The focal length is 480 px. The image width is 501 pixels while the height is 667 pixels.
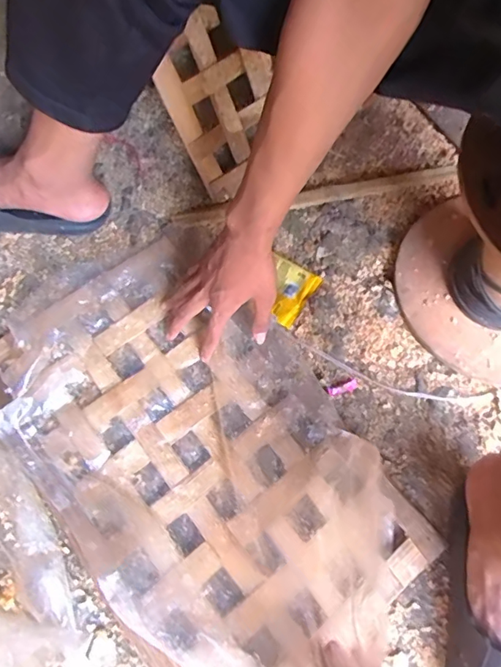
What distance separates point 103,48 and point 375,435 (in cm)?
50.5

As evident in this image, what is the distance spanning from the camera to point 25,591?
0.491 m

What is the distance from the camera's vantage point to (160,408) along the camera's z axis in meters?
0.572

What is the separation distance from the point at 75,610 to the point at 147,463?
16.3 cm

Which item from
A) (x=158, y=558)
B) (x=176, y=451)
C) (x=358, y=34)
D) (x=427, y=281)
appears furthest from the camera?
(x=427, y=281)

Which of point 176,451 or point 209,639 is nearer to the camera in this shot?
point 209,639

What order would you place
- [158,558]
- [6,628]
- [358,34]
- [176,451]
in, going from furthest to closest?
1. [176,451]
2. [158,558]
3. [6,628]
4. [358,34]

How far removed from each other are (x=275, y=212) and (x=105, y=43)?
0.683 ft

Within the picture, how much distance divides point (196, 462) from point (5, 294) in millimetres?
336

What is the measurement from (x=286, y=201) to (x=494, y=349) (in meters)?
0.375

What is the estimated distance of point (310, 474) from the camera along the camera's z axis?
21.82 inches

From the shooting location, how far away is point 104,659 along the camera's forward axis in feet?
1.639

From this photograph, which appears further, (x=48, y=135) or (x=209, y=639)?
(x=48, y=135)

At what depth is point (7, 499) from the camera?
51.7 cm

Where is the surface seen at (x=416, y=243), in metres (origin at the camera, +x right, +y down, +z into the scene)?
(0.235, -0.128, 0.685)

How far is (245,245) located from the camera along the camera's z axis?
489 mm

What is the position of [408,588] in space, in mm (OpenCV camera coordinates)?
(172, 279, 527)

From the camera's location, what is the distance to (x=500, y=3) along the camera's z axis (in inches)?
10.41

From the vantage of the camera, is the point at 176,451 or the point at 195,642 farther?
the point at 176,451

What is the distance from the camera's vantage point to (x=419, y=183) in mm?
731

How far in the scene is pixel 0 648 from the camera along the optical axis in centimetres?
45.2

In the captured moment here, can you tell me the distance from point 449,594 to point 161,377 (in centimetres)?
40.6

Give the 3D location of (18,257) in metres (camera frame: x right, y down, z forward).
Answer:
(-0.317, -0.103, 0.659)
